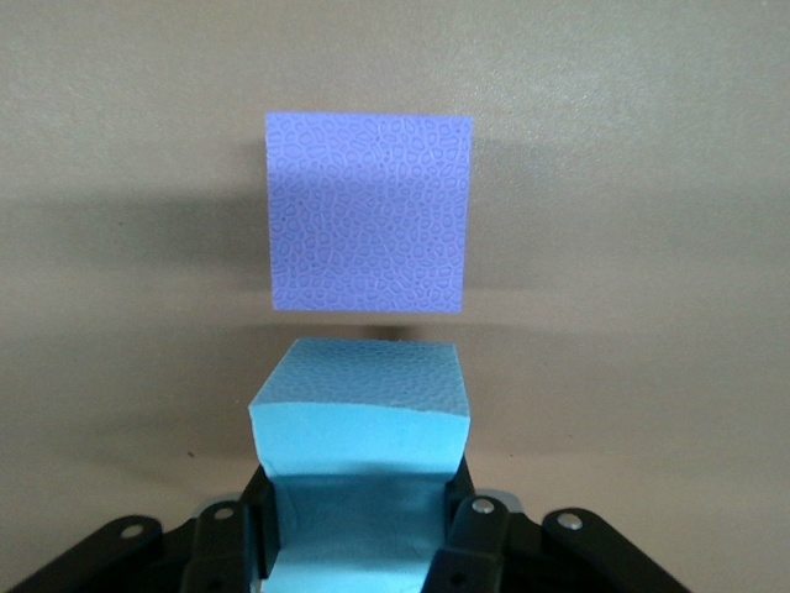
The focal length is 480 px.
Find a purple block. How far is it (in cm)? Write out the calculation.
Location: (368, 190)
Edge pixels: (366, 310), (369, 113)
Span in pixels = sqrt((369 - 366)^2 + (310 - 113)^2) = 197 px
True span ≈ 5.6 cm
Depth = focal length * true span / span in pixels = 480 * 5.6 / 197 = 13.6 cm
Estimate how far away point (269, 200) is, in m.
0.14
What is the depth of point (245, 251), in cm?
20.3
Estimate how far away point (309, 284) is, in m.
0.14
